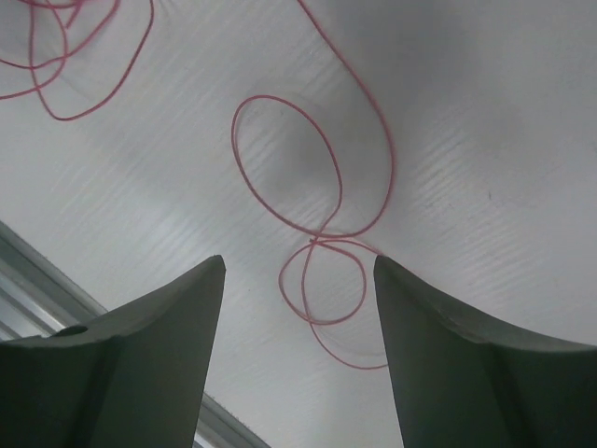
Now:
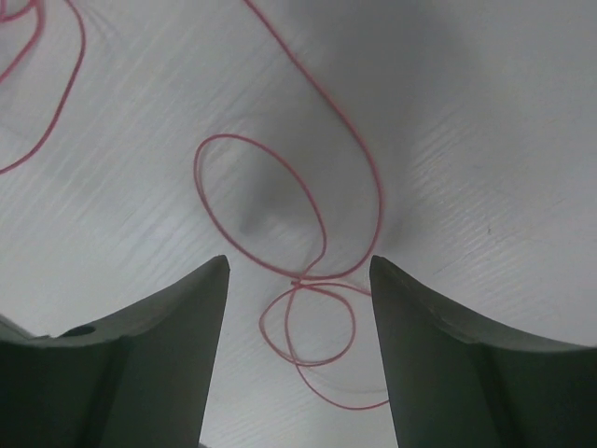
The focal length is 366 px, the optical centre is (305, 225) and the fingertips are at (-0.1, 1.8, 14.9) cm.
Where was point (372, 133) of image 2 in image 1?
[389, 102]
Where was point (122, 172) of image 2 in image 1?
[169, 133]
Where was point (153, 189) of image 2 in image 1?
[193, 150]
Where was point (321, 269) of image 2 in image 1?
[337, 227]
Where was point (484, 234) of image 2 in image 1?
[485, 199]
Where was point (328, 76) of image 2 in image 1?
[352, 51]
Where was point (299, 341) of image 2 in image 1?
[314, 298]
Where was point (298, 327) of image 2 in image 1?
[314, 284]
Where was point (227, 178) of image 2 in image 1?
[260, 140]
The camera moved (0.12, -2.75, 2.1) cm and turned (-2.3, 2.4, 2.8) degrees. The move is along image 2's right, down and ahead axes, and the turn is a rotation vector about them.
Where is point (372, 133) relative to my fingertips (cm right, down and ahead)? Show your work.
Same point in image 1: (389, 102)
Lens distortion: small
With the camera's turn undone = (389, 102) rotated by (2.3, -2.4, -2.8) degrees = (368, 83)
Parallax in y = 83 - 133 = -50 px
Pixels from centre = 83 - 225 = -142 px
Depth = (focal length · move down - pixels from centre · move ahead) / parallax = (366 · (-2.75) - (-142) · 2.1) / (-50) = (-1006.5 - (-298.2)) / (-50) = -708.3 / (-50) = 14.2 cm
Right of the camera = (x - centre x) · depth / focal length = (372 - 305) · 14.2 / 366 = 2.6 cm
Down from the camera = (y - centre y) · depth / focal length = (133 - 225) · 14.2 / 366 = -3.6 cm
Offset = (right, down, depth) - fingertips = (2.6, -3.6, 14.2) - (-0.1, 1.8, 14.9) = (2.7, -5.4, -0.7) cm
Between the fingers? no
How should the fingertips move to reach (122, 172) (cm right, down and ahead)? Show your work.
Same point in image 1: (169, 133)
Lens distortion: small
With the camera's turn undone = (169, 133) rotated by (2.3, -2.4, -2.8) degrees = (145, 123)
Parallax in y = 123 - 172 = -49 px
Pixels from centre = 123 - 225 = -102 px
Depth = (focal length · move down - pixels from centre · move ahead) / parallax = (366 · (-2.75) - (-102) · 2.1) / (-49) = (-1006.5 - (-214.2)) / (-49) = -792.3 / (-49) = 16.2 cm
Right of the camera = (x - centre x) · depth / focal length = (122 - 305) · 16.2 / 366 = -8.1 cm
Down from the camera = (y - centre y) · depth / focal length = (172 - 225) · 16.2 / 366 = -2.3 cm
Offset = (right, down, depth) - fingertips = (-8.1, -2.3, 16.2) - (-0.1, 1.8, 14.9) = (-8.0, -4.1, 1.3) cm
Between the fingers? no
